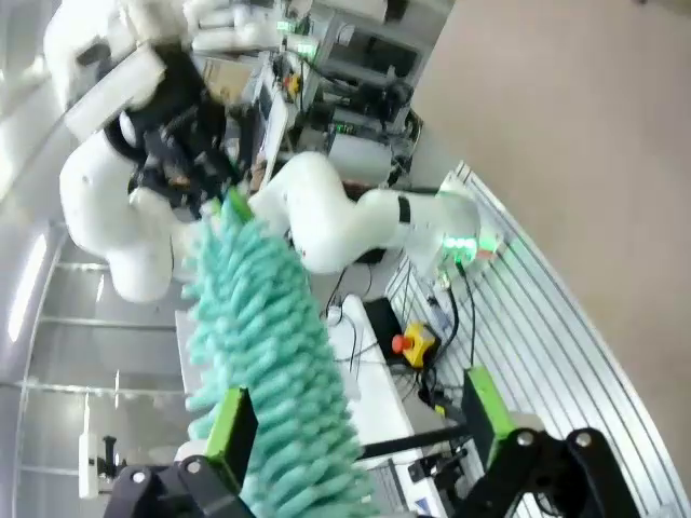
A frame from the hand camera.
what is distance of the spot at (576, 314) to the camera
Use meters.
0.564 m

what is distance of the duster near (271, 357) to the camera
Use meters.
0.192 m

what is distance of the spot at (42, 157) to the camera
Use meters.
2.341 m

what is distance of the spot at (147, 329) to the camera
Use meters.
2.760 m

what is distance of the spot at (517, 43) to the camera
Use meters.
0.508 m

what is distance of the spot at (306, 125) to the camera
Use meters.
2.036 m

